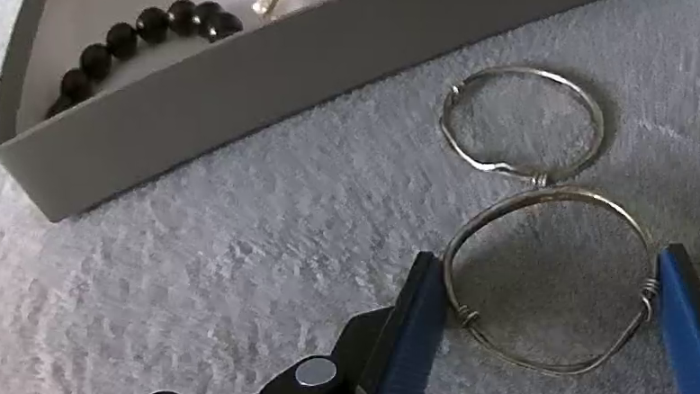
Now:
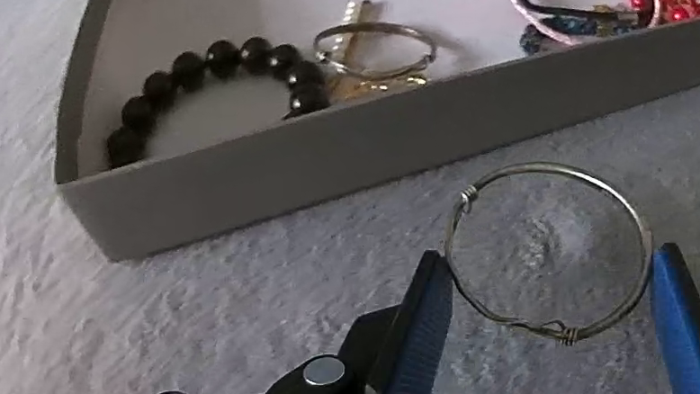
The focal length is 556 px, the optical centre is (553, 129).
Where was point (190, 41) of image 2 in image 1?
[122, 14]
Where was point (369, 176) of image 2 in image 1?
[279, 106]
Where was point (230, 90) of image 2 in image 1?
[160, 52]
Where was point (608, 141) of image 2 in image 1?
[519, 50]
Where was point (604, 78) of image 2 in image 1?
out of view
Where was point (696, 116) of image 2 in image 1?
[614, 20]
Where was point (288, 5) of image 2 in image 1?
out of view
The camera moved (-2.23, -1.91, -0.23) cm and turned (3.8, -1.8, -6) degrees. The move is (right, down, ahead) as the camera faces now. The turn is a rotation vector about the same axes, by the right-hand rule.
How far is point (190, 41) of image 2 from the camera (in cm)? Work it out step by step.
In image 1: (122, 14)
Lens distortion: too large to triangulate
Estimated depth ≈ 20.5 cm
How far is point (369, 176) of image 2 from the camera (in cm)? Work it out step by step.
In image 1: (279, 106)
Lens distortion: too large to triangulate
Estimated depth ≈ 15.7 cm
